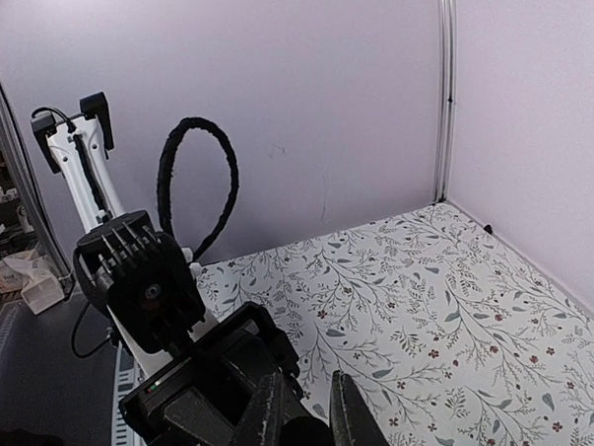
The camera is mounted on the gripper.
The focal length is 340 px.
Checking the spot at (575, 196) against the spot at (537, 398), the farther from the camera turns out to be the spot at (575, 196).
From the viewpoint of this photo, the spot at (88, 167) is 28.4 centimetres away.
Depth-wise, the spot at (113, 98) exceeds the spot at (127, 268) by 46.0 centimetres.
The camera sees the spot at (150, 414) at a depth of 12.8 centimetres.
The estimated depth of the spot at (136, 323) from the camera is 11.6 centimetres.
